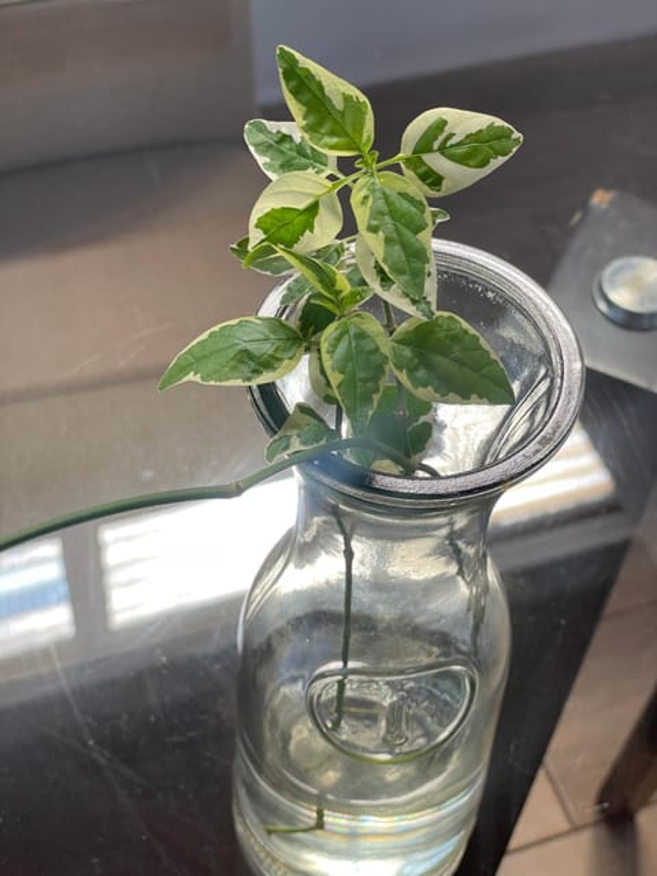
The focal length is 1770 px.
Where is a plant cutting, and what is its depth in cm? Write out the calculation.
Pixel: (357, 273)
Opposite edges: (353, 457), (357, 92)
Size in pixels = √((357 − 353)² + (457 − 92)²) = 365 px
Physical size ≈ 8.6 cm
Depth = focal length × physical size ÷ size in pixels = 1770 × 8.6 ÷ 365 = 41.7 cm
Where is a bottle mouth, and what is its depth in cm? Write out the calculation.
Pixel: (467, 429)
Opposite edges: (314, 478), (571, 330)
Size in pixels = √((571 − 314)² + (478 − 330)²) = 297 px
Physical size ≈ 7.9 cm
Depth = focal length × physical size ÷ size in pixels = 1770 × 7.9 ÷ 297 = 47.1 cm
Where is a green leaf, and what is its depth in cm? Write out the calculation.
Pixel: (238, 353)
Opposite edges: (164, 372), (303, 338)
Size in pixels = √((303 − 164)² + (372 − 338)²) = 143 px
Physical size ≈ 3.4 cm
Depth = focal length × physical size ÷ size in pixels = 1770 × 3.4 ÷ 143 = 42.1 cm
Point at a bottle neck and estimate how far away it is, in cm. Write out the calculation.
Pixel: (396, 524)
Opposite edges: (297, 511), (485, 538)
Size in pixels = √((485 − 297)² + (538 − 511)²) = 190 px
Physical size ≈ 5.0 cm
Depth = focal length × physical size ÷ size in pixels = 1770 × 5.0 ÷ 190 = 46.6 cm
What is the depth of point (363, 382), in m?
0.41
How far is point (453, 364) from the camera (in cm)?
42.0
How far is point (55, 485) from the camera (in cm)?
67.2
